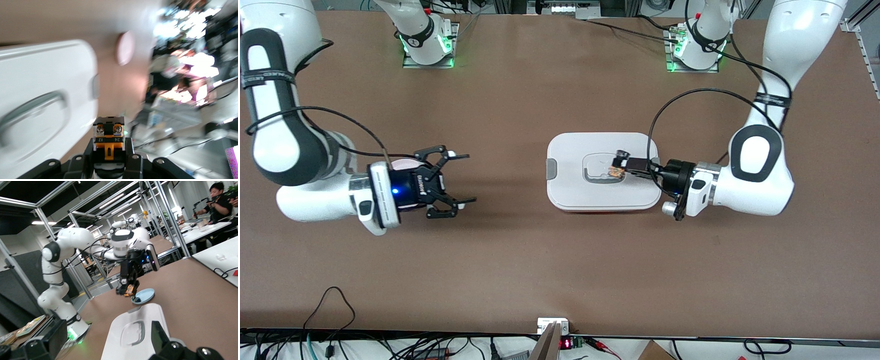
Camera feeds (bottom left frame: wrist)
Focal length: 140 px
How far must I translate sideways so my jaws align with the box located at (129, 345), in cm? Right: 4.1 cm.
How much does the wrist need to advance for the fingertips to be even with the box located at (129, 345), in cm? Approx. 25.5 cm.
